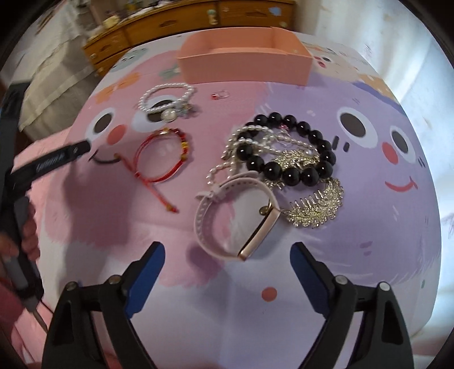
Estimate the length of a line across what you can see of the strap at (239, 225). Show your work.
Actual size ≈ 5.7 cm
Edges: (217, 184), (254, 251)
Size in pixels = √((254 − 217)² + (251 − 184)²) = 77 px
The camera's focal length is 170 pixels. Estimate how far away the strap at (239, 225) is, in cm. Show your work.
Depth = focal length × actual size / size in pixels = 170 × 5.7 / 77 = 12.6 cm
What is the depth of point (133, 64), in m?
0.262
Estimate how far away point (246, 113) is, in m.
0.175
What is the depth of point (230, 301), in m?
0.120
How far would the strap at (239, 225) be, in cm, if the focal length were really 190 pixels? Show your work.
Depth = focal length × actual size / size in pixels = 190 × 5.7 / 77 = 14.1 cm
